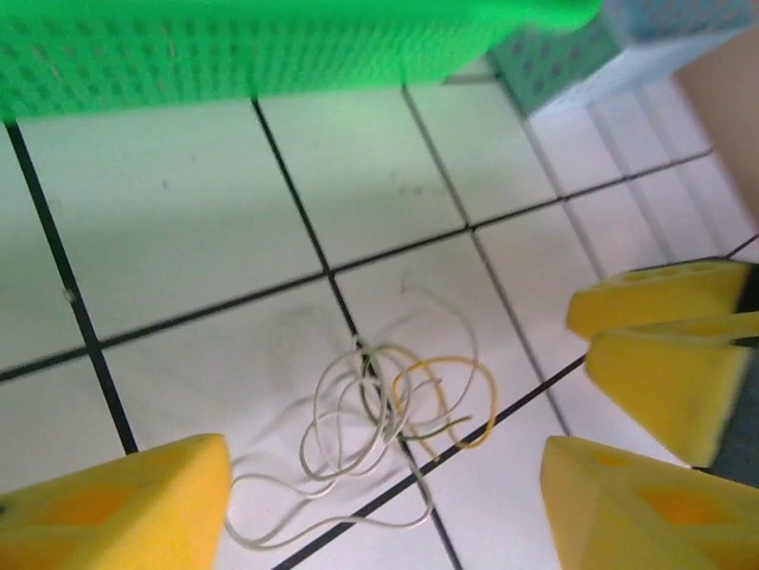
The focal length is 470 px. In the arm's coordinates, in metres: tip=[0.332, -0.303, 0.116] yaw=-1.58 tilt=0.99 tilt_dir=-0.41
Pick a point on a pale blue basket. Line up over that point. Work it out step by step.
Pale blue basket: pixel (586, 58)
Going straight down, the gripper lands at: (242, 474)
Error right in the picture ~ 0.164 m
Error up in the picture ~ 0.240 m
Picture right, in the arm's axes = (cos(yaw), sin(yaw)) = (cos(-1.58), sin(-1.58)) = (-0.009, -1.000)
Picture up, in the arm's axes = (-sin(yaw), cos(yaw)) = (1.000, -0.009)
Move = error right * picture right + error up * picture up = 0.164 * (-0.009, -1.000) + 0.240 * (1.000, -0.009) = (0.239, -0.166) m
New position = tip + move = (0.332, -0.303) + (0.239, -0.166) = (0.571, -0.469) m
Distance to move = sqrt(0.239**2 + (-0.166)**2) = 0.291 m
Already lined up (within 0.02 m)? 0.291 >= 0.02, so no
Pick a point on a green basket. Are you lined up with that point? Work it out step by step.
Green basket: pixel (75, 56)
Going straight down, the gripper lands at: (242, 474)
Error right in the picture ~ -0.080 m
Error up in the picture ~ 0.113 m
Picture right, in the arm's axes = (cos(yaw), sin(yaw)) = (cos(-1.58), sin(-1.58)) = (-0.009, -1.000)
Picture up, in the arm's axes = (-sin(yaw), cos(yaw)) = (1.000, -0.009)
Move = error right * picture right + error up * picture up = -0.080 * (-0.009, -1.000) + 0.113 * (1.000, -0.009) = (0.114, 0.079) m
New position = tip + move = (0.332, -0.303) + (0.114, 0.079) = (0.446, -0.224) m
Distance to move = sqrt(0.114**2 + 0.079**2) = 0.139 m
Lined up (within 0.02 m)? 0.139 >= 0.02, so no
